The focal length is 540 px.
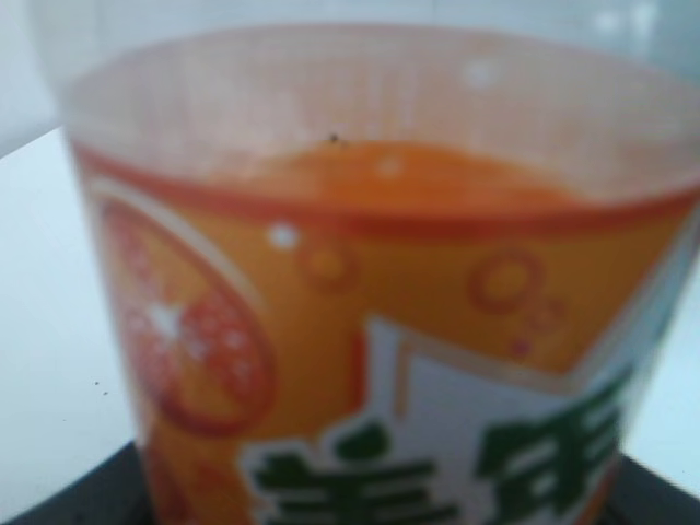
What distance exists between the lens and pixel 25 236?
334 millimetres

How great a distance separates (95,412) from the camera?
21.4cm

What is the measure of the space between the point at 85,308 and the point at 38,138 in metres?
0.311

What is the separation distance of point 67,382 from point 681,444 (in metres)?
0.243

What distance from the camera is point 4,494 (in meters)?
0.181

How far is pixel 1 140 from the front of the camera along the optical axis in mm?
509

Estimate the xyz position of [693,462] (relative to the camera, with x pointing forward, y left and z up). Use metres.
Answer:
(0.192, -0.122, -0.077)

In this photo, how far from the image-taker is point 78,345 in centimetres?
24.9

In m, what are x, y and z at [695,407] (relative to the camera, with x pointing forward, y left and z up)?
(0.214, -0.136, -0.064)

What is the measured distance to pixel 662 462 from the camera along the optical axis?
19.3cm

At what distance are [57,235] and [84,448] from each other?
0.592 feet

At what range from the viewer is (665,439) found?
0.202m

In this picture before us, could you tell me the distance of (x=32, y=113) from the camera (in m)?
0.509

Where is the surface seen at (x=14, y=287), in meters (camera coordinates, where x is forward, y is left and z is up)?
(0.287, 0.177, -0.022)

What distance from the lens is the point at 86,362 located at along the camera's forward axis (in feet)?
0.785
